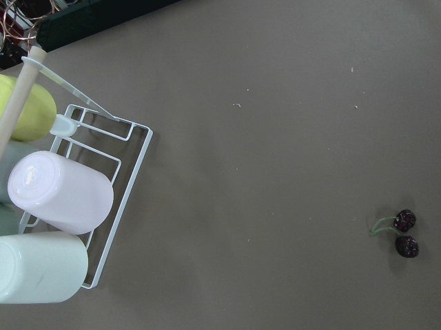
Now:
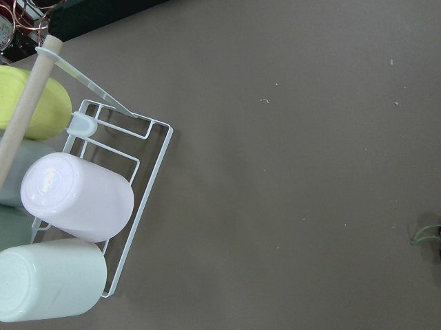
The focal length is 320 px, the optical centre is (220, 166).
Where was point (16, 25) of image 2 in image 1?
[6, 34]
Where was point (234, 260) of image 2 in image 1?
[208, 252]
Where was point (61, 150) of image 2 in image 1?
[47, 150]
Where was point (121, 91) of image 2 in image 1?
[104, 97]
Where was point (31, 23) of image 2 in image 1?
[21, 32]
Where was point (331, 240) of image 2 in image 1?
[297, 233]
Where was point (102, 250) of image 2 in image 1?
[85, 244]
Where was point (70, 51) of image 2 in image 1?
[57, 60]
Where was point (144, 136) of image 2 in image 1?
[125, 138]
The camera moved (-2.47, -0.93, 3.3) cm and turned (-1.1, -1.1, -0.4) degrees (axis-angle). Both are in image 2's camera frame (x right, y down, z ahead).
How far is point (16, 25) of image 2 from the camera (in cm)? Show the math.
Match in image 1: (6, 34)
Lens distortion: small
With the camera's turn undone = (6, 34) rotated by (1.1, 1.1, 0.4) degrees = (14, 27)
Disparity in x = 14 − 16 = -2 px, too small to triangulate
Depth ≈ 49.6 cm
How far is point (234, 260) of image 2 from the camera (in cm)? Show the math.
Match in image 1: (208, 252)
Lens distortion: small
With the camera's turn undone = (208, 252) rotated by (1.1, 1.1, 0.4) degrees = (214, 245)
Disparity in x = 214 − 234 = -20 px
Pixels from centre = 214 − 220 = -6 px
Depth = (focal length × move right − pixels from centre × move ahead) / disparity = (320 × (-2.47) − (-6) × 3.3) / (-20) = (-790.4 − (-19.8)) / (-20) = -770.6 / (-20) = 38.5 cm
